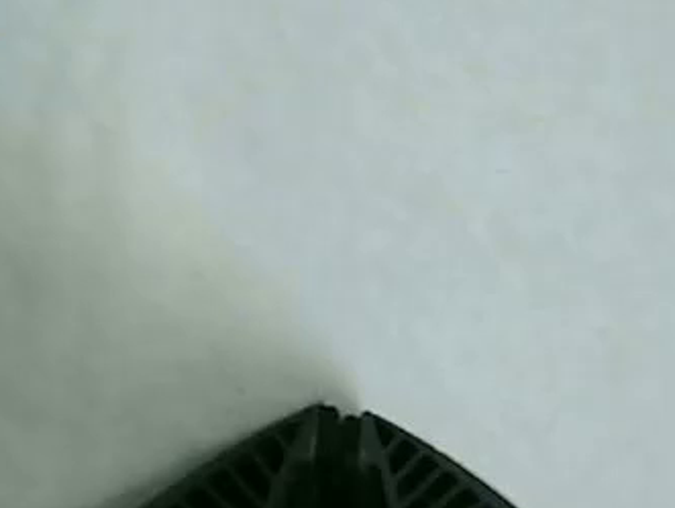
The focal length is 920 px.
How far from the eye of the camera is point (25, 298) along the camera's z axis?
0.377ft

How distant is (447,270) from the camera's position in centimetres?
13.9

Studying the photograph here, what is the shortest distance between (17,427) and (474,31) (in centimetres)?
8.1

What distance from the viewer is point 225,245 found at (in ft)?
0.405

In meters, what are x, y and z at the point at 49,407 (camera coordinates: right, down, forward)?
(-0.037, 0.020, 0.120)

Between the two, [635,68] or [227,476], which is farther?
[635,68]

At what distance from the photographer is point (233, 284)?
0.412 ft

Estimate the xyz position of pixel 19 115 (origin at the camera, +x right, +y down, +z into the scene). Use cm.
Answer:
(-3.6, -1.6, 11.0)

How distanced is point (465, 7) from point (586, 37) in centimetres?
2.1

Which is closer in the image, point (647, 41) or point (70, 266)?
point (70, 266)

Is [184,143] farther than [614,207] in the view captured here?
No

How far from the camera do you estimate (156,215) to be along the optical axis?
11.9cm

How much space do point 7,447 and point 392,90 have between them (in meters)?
0.069

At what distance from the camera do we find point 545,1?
13.4cm

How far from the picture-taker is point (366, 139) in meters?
0.128

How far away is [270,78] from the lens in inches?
4.74

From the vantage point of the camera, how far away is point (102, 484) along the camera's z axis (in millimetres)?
125

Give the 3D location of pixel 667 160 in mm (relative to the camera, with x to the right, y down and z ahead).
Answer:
(55, -15, 151)

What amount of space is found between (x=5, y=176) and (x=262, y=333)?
3.9 cm

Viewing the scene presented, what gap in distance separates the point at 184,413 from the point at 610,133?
0.078 m

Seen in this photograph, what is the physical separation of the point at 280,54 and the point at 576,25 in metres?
0.047
